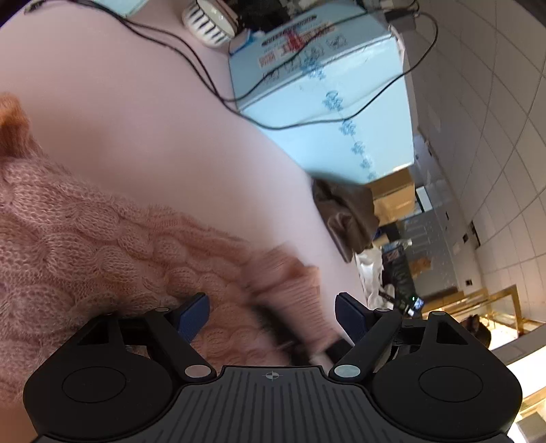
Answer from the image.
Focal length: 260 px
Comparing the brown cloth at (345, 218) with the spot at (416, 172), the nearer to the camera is the brown cloth at (345, 218).
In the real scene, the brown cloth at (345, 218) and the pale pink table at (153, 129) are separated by 45.1 cm, point to point.
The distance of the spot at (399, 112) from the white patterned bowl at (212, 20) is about 37.8 cm.
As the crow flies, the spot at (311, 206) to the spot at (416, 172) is 528.3 cm.
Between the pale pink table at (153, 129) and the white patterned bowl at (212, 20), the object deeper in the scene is the white patterned bowl.
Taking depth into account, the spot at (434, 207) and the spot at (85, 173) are 554.8 cm apart.
